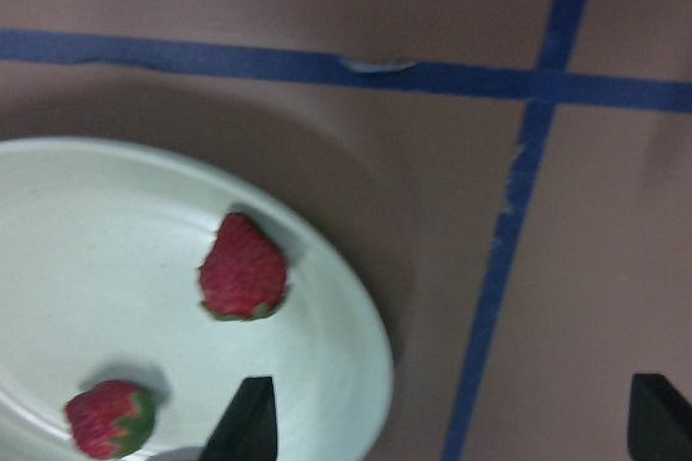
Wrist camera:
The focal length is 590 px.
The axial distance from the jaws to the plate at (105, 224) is 40 mm.
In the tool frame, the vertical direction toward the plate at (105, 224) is up.
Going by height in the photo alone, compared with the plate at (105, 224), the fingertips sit lower.
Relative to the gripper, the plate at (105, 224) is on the left.
